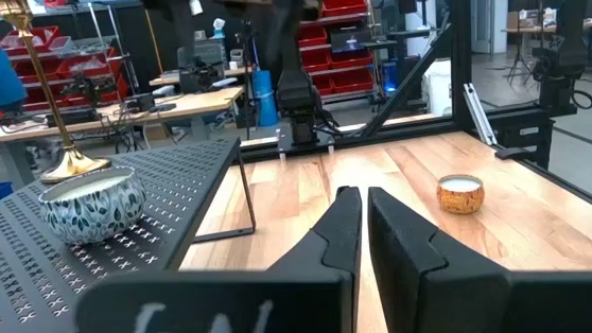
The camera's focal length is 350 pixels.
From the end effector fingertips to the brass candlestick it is 15.7 inches.
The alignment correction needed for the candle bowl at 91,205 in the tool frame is 6.6 inches to the left and 2.2 inches down.
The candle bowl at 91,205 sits 8.6 inches from the camera.
